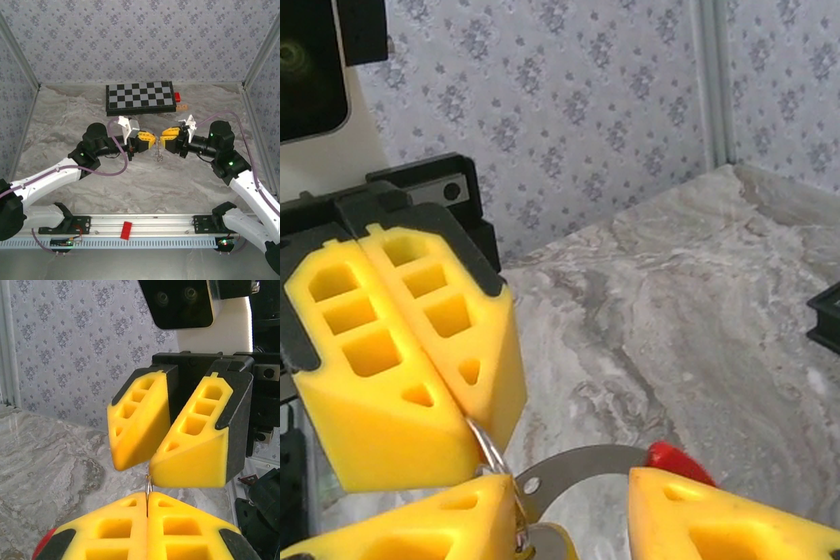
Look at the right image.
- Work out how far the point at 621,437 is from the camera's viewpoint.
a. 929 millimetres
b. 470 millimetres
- b.
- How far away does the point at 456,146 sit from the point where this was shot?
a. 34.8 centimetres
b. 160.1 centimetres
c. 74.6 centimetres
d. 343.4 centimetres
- c.
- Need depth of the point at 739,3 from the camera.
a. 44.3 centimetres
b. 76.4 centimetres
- b.
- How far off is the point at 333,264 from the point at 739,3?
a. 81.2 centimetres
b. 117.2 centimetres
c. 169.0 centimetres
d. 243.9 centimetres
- a.
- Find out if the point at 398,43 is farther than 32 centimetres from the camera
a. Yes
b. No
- a.
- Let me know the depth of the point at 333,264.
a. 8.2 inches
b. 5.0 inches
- b.
